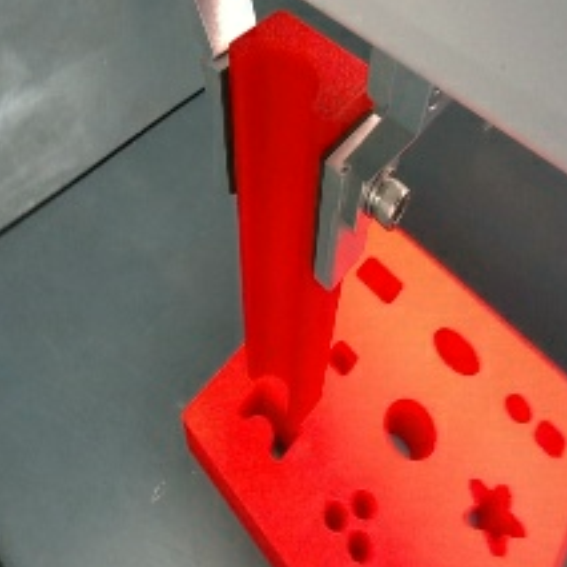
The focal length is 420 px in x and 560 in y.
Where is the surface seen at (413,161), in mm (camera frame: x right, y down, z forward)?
(128, -91, 414)

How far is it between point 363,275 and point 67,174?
12.77 inches

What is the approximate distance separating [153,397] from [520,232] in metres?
0.336

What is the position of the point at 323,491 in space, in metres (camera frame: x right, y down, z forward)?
(0.027, 0.104, 0.277)

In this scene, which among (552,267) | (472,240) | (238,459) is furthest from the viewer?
(472,240)

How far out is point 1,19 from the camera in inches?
16.08

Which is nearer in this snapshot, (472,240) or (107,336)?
(107,336)

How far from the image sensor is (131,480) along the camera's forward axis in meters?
0.316

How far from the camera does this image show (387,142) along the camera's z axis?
0.116 meters

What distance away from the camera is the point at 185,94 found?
52.6cm

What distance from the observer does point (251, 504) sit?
268 mm

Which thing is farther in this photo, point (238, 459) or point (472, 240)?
point (472, 240)

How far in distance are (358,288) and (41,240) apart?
0.318m

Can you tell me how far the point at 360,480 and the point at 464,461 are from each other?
76 mm

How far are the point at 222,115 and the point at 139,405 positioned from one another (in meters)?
0.253

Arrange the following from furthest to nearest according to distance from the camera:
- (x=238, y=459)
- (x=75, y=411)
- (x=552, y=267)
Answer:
1. (x=552, y=267)
2. (x=75, y=411)
3. (x=238, y=459)

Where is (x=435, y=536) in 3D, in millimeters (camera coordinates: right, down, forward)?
(99, 124, 270)

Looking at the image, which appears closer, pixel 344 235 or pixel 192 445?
pixel 344 235

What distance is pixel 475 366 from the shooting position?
33.7cm

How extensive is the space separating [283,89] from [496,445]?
26.7 cm

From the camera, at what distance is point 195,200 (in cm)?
45.5

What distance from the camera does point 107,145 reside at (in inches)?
18.42

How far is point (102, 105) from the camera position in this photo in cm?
46.4
